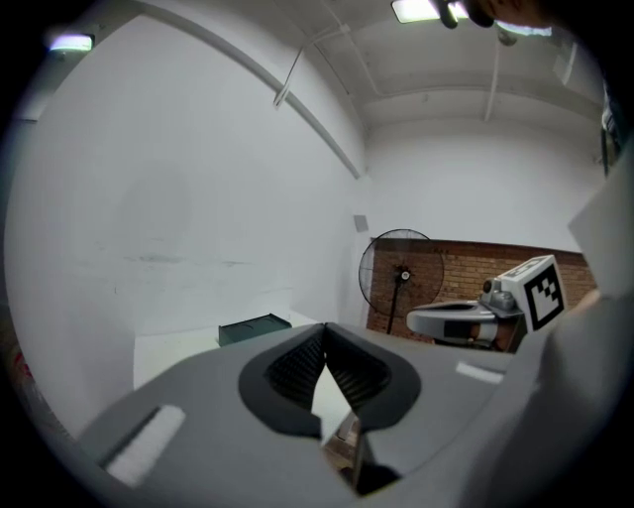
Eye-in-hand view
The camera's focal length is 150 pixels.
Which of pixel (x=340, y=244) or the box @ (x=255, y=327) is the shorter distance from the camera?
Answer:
box @ (x=255, y=327)
